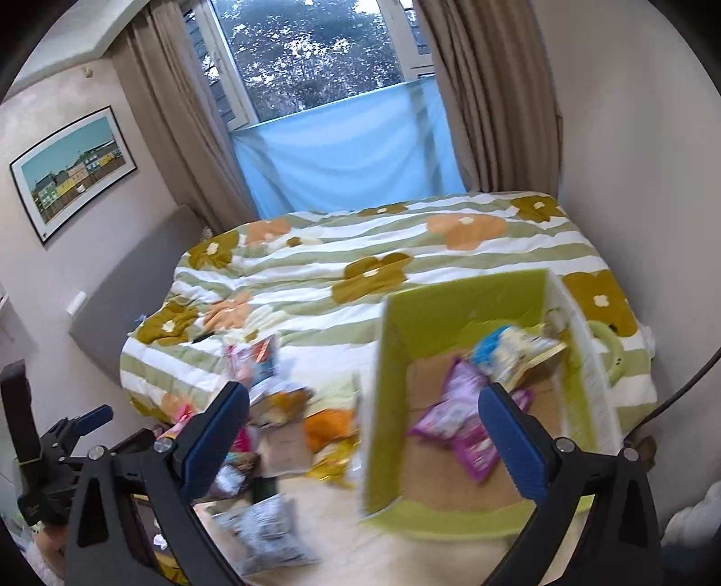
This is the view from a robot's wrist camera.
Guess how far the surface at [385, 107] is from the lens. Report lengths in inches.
About 44.5 in.

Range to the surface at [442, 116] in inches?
About 43.6 in.

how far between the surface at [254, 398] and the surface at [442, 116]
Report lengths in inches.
About 56.7 in.

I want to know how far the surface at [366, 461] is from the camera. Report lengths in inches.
About 9.2 in.

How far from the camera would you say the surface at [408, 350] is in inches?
About 16.5 in.

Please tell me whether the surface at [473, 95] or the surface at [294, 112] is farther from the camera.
The surface at [294, 112].

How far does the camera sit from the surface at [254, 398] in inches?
About 14.2 in.

